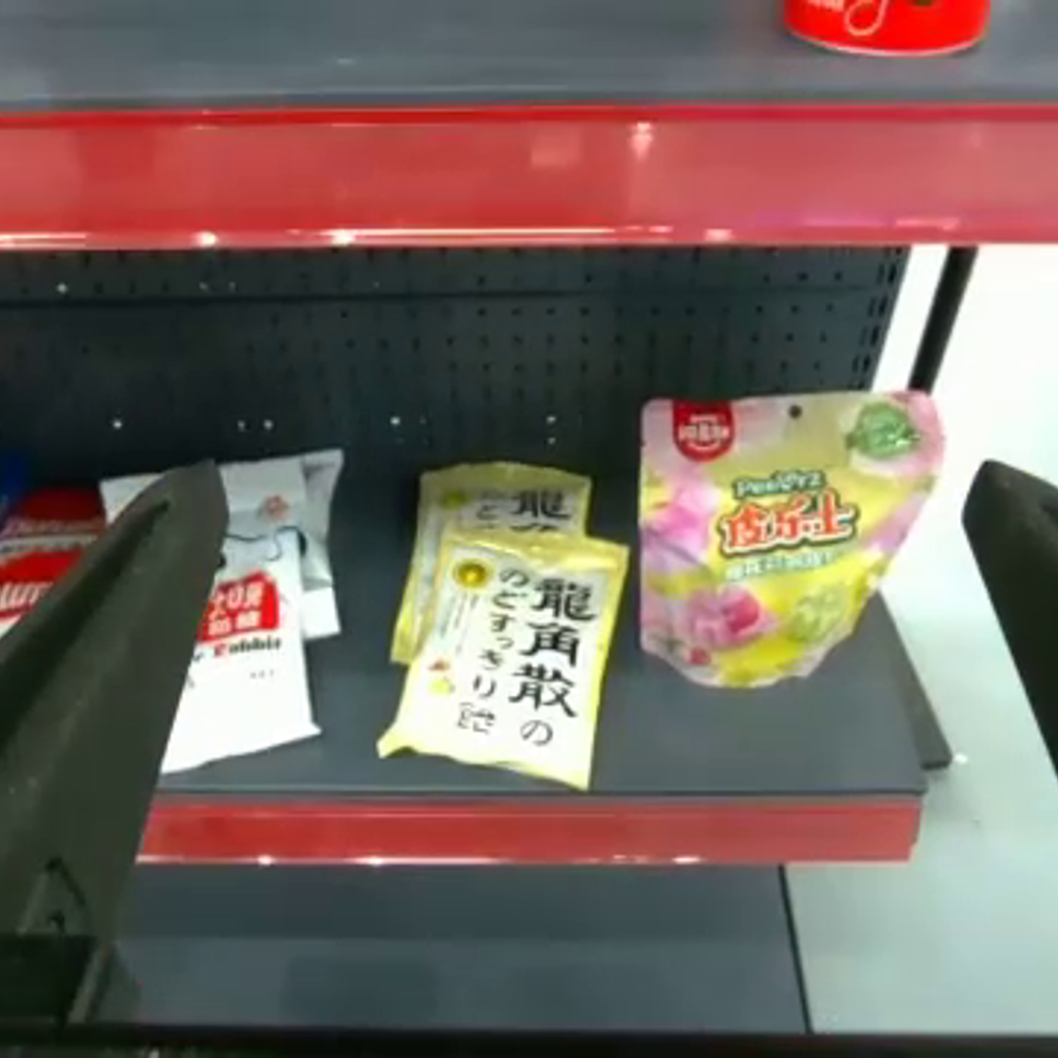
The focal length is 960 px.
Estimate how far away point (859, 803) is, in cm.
58.5
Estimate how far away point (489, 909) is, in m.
0.95
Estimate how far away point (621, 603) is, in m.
0.70
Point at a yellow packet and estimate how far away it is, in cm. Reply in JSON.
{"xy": [504, 680], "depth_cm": 62.2}
